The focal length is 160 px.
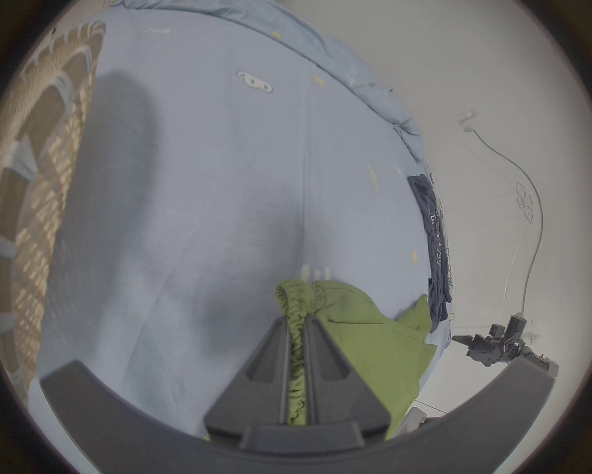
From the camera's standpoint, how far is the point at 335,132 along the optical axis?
0.226 meters

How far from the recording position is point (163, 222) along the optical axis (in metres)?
0.084

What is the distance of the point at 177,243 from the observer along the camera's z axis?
0.087 metres

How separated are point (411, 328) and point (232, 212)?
306 mm

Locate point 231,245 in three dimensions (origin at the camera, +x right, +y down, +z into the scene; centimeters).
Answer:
(-4.7, 0.6, 10.8)

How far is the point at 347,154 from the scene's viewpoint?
228 millimetres

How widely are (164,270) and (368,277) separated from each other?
0.696 ft

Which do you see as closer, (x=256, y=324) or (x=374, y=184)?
(x=256, y=324)

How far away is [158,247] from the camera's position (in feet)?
0.263

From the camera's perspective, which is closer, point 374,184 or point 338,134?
point 338,134

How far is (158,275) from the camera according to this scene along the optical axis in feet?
0.254

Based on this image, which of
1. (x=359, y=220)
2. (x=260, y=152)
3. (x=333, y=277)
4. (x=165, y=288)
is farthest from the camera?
(x=359, y=220)

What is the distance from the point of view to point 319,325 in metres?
0.079

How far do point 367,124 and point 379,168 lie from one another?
0.483ft

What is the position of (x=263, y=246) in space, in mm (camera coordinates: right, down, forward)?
(-26, 8, 123)

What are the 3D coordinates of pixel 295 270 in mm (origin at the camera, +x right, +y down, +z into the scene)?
(-1, 29, 135)

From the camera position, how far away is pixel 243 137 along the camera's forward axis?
12.9 cm

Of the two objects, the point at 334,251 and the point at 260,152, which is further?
the point at 334,251

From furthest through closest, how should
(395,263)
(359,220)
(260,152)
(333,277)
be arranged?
1. (395,263)
2. (359,220)
3. (333,277)
4. (260,152)

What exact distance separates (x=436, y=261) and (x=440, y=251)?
0.093 meters

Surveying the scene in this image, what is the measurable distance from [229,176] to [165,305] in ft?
0.338

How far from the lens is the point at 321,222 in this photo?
0.534ft

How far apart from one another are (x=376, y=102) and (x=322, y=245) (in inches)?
22.53
